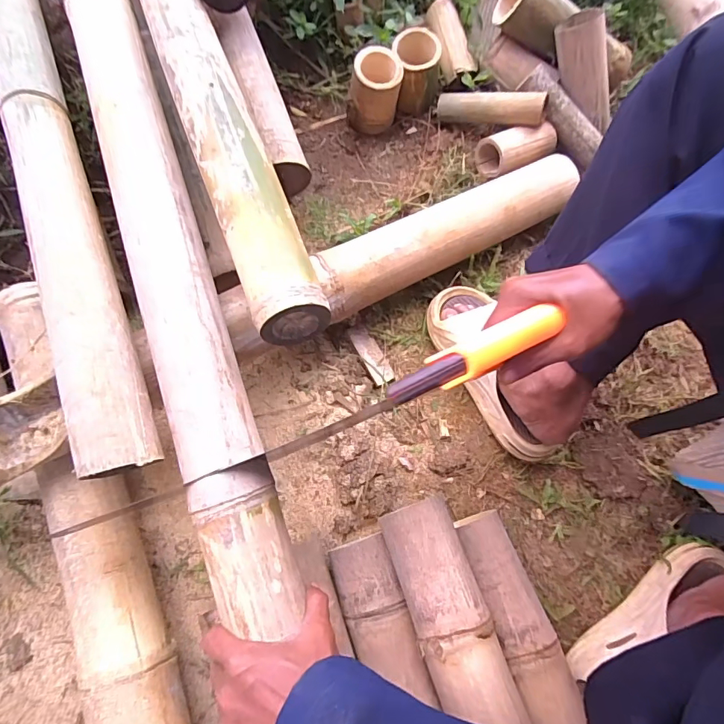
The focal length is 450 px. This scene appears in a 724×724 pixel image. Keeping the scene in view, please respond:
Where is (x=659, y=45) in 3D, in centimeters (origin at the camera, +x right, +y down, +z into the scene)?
(54.6, -58.2, 81.8)

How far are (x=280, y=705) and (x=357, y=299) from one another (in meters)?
0.42

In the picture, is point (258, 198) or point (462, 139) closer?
point (258, 198)

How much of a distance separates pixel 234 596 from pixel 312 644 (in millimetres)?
73

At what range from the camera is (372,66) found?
687 millimetres

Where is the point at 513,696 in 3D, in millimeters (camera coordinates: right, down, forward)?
(144, 317, 422)

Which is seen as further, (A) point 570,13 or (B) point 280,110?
(A) point 570,13

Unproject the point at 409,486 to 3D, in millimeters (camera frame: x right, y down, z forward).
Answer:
(63, 165, 591)

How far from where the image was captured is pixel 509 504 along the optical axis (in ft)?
1.96

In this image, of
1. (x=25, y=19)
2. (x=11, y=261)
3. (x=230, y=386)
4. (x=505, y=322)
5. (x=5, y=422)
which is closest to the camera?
(x=505, y=322)

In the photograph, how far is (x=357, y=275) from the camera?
56.4 cm

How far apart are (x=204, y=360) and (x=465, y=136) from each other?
61.8 centimetres

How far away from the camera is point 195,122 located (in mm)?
473

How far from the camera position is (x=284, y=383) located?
62.3 cm

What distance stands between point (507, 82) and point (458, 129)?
0.11 meters

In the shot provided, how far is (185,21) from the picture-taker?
0.51 metres

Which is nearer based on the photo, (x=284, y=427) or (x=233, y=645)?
(x=233, y=645)

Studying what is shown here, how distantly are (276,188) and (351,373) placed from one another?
26.6cm

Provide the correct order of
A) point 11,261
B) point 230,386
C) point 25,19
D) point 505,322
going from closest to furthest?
point 505,322, point 230,386, point 25,19, point 11,261

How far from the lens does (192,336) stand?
16.42 inches

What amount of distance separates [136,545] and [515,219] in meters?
0.66

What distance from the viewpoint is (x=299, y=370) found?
24.74 inches

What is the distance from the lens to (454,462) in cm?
60.5
